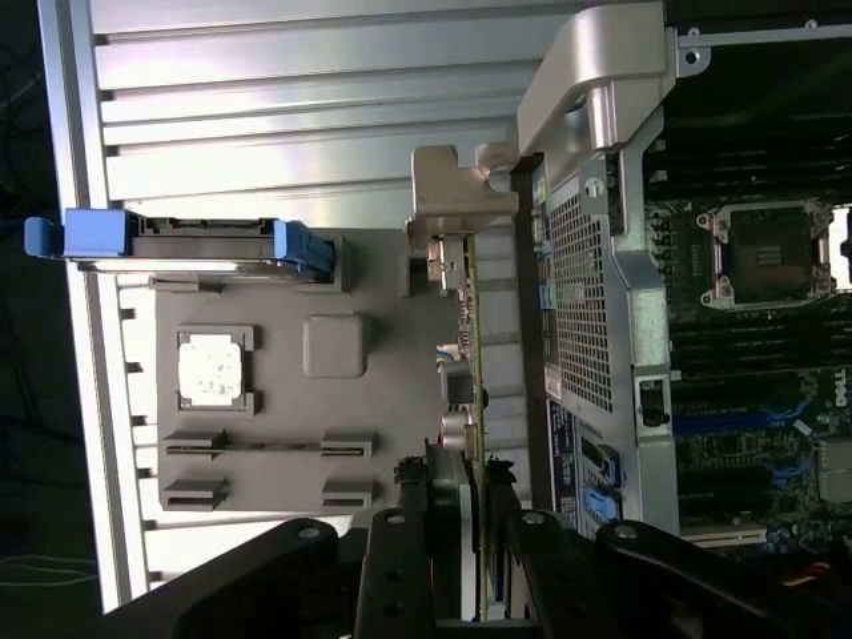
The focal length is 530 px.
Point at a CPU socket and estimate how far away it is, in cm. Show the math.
Position in the image: (770, 245)
Edge pixels: (713, 258), (827, 252)
Size in pixels = √((827 − 713)² + (258 − 252)²) = 114 px
Actual size ≈ 8.2 cm
Distance = focal length × actual size / size in pixels = 530 × 8.2 / 114 = 38.1 cm
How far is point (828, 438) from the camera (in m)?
0.376
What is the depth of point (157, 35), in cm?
38.1
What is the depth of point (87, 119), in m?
0.381
